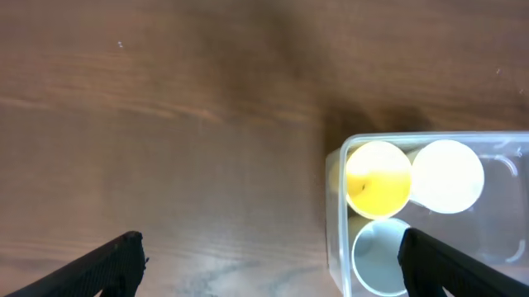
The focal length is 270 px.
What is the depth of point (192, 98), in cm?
35.7
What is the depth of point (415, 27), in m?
0.39
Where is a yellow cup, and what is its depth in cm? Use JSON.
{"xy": [377, 165], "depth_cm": 32.8}
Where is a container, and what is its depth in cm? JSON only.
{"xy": [485, 231], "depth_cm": 37.1}
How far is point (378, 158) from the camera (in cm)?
31.0
